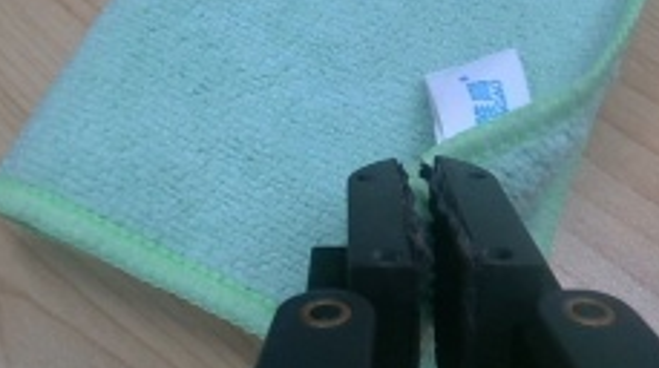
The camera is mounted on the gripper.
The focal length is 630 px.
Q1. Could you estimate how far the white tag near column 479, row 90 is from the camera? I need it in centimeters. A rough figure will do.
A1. 13 centimeters.

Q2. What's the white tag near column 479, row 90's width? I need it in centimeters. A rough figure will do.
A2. 2 centimeters.

